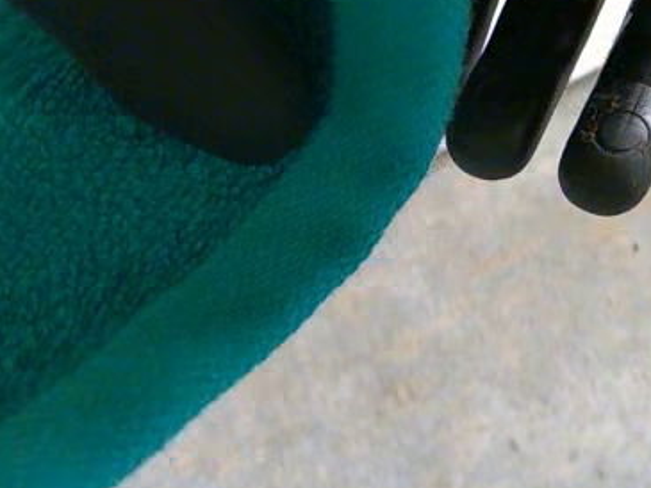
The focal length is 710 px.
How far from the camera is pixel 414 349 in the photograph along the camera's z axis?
854mm

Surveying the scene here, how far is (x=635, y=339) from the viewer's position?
2.504 ft

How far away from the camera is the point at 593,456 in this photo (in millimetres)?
708

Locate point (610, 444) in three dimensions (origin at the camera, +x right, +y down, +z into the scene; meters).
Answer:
(0.293, 0.206, 0.709)

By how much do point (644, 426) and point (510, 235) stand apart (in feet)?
0.96

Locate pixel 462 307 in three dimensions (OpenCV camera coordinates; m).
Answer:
(0.171, 0.078, 0.867)

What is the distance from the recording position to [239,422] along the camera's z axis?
88.0cm

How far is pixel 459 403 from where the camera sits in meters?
0.79

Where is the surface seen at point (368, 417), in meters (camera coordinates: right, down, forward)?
(0.051, 0.199, 0.823)

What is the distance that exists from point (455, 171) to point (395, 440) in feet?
1.32

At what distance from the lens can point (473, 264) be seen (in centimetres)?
89.8

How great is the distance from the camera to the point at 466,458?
753mm

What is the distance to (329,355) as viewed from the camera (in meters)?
0.89

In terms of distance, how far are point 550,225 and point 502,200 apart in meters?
0.08

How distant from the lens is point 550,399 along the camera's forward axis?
0.76 metres
